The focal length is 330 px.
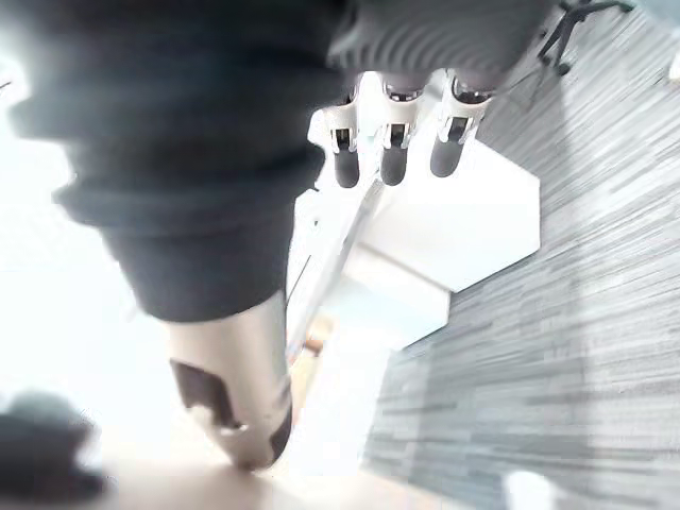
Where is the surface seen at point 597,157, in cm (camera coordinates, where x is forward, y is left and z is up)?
(98.4, -80.4, 33.4)

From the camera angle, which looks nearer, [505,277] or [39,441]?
[39,441]

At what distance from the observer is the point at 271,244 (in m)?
0.076

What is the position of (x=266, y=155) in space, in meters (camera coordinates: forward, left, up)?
(0.064, 0.011, 0.022)

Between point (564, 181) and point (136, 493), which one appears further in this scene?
point (564, 181)

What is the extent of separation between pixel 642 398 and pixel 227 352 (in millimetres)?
853

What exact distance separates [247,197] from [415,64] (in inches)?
1.73

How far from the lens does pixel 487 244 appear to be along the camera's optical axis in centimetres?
111.4

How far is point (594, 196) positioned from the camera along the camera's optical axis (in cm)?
93.6

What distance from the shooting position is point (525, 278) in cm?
102.0

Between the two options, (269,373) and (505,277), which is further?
(505,277)

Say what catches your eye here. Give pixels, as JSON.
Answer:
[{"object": "white furniture", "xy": [446, 233]}]

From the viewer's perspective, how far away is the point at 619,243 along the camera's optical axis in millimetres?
812

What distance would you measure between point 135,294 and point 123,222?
0.88 inches

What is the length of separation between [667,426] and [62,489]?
0.845 m

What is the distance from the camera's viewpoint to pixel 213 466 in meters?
0.135

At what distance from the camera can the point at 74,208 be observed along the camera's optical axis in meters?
0.063

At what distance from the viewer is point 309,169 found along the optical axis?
2.83 inches
